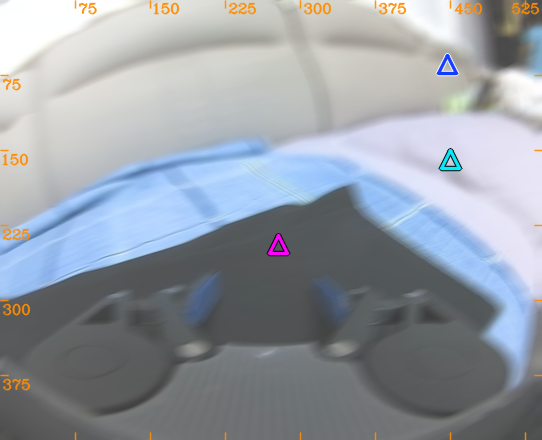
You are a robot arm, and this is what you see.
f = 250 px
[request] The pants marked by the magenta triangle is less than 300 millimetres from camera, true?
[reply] yes
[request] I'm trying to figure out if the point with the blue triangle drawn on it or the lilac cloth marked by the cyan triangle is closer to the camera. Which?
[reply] the lilac cloth marked by the cyan triangle
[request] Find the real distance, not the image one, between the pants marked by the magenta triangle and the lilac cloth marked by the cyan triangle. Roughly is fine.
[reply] roughly 410 millimetres
